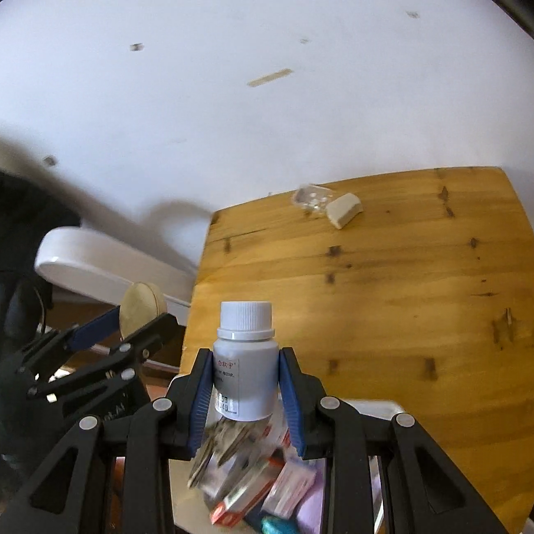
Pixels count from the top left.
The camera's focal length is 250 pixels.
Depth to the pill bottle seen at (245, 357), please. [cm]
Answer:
about 10.4 centimetres
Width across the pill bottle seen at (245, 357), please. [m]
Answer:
about 0.029 metres
